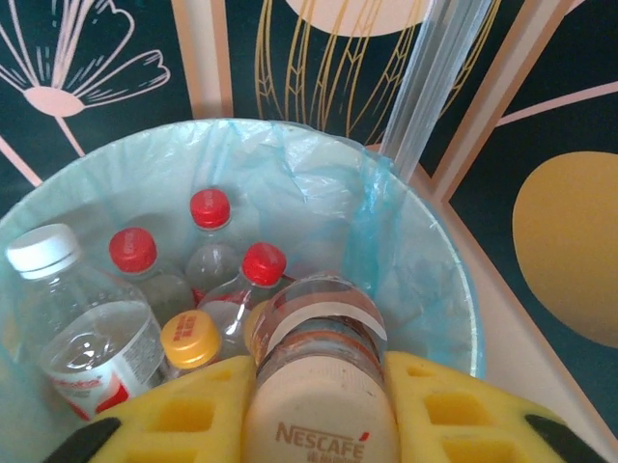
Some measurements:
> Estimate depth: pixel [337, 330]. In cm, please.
about 8.6 centimeters
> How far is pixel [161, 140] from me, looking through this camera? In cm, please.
about 26.6 centimeters
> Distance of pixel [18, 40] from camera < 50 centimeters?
yes
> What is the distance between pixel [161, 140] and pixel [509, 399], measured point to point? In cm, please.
about 26.1 centimeters
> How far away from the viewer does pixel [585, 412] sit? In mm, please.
about 382 millimeters
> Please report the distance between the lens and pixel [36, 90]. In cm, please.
about 32.1 centimeters
